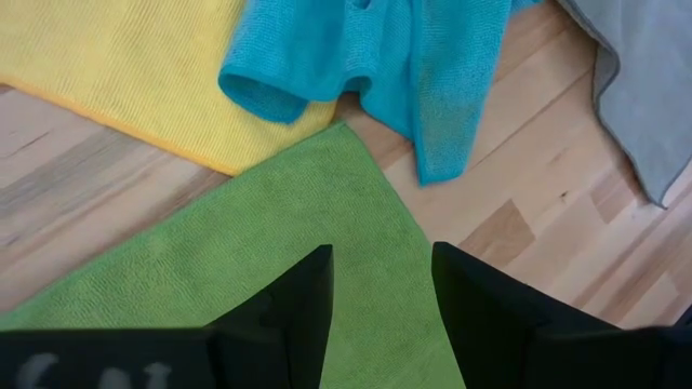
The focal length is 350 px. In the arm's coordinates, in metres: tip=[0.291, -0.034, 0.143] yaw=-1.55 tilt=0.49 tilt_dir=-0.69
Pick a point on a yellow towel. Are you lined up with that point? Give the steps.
Yellow towel: at (119, 58)
Where the gripper would land: (296, 228)
Error right in the picture: about -0.112 m
Error up in the picture: about 0.109 m
Picture right, in the arm's axes = (cos(yaw), sin(yaw)) = (cos(-1.55), sin(-1.55)) = (0.021, -1.000)
Picture up, in the arm's axes = (-sin(yaw), cos(yaw)) = (1.000, 0.021)
Move = error right * picture right + error up * picture up = -0.112 * (0.021, -1.000) + 0.109 * (1.000, 0.021) = (0.107, 0.114) m
Goal = tip + move = (0.291, -0.034) + (0.107, 0.114) = (0.398, 0.080) m
Distance to move = sqrt(0.107^2 + 0.114^2) = 0.156 m
Lined up (within 0.02 m)? 0.156 >= 0.02, so no
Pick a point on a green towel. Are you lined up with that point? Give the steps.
Green towel: at (316, 198)
Where the gripper would land: (296, 228)
Error right in the picture: about 0.013 m
Error up in the picture: about 0.022 m
Picture right, in the arm's axes = (cos(yaw), sin(yaw)) = (cos(-1.55), sin(-1.55)) = (0.021, -1.000)
Picture up, in the arm's axes = (-sin(yaw), cos(yaw)) = (1.000, 0.021)
Move = error right * picture right + error up * picture up = 0.013 * (0.021, -1.000) + 0.022 * (1.000, 0.021) = (0.022, -0.013) m
Goal = tip + move = (0.291, -0.034) + (0.022, -0.013) = (0.313, -0.047) m
Distance to move = sqrt(0.022^2 + (-0.013)^2) = 0.026 m
Lined up (within 0.02 m)? 0.026 >= 0.02, so no
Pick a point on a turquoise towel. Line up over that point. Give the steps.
Turquoise towel: at (407, 52)
Where the gripper would land: (296, 228)
Error right in the picture: about 0.075 m
Error up in the picture: about 0.125 m
Picture right, in the arm's axes = (cos(yaw), sin(yaw)) = (cos(-1.55), sin(-1.55)) = (0.021, -1.000)
Picture up, in the arm's axes = (-sin(yaw), cos(yaw)) = (1.000, 0.021)
Move = error right * picture right + error up * picture up = 0.075 * (0.021, -1.000) + 0.125 * (1.000, 0.021) = (0.127, -0.072) m
Goal = tip + move = (0.291, -0.034) + (0.127, -0.072) = (0.418, -0.106) m
Distance to move = sqrt(0.127^2 + (-0.072)^2) = 0.146 m
Lined up already (within 0.02 m)? 0.146 >= 0.02, so no
